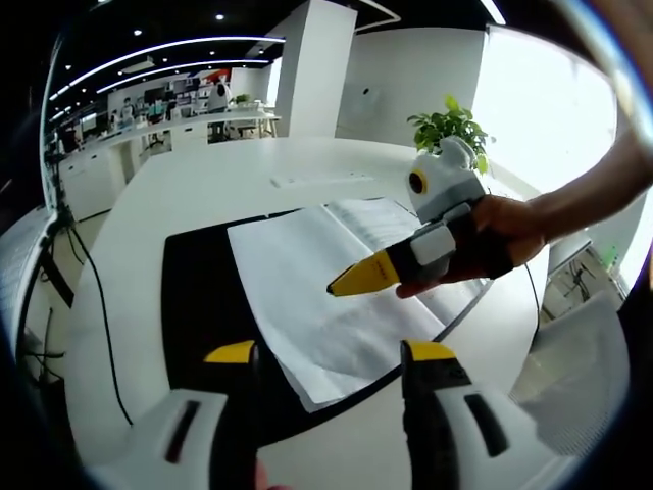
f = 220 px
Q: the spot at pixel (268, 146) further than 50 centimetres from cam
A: yes
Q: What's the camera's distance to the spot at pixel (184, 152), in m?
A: Its depth is about 0.691 metres.
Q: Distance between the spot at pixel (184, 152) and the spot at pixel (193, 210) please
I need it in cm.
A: I'd say 57.4 centimetres.
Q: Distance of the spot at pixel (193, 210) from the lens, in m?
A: Around 0.358 metres.
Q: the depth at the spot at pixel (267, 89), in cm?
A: Maybe 522.5 centimetres.
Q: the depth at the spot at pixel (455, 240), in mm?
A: 160 millimetres.
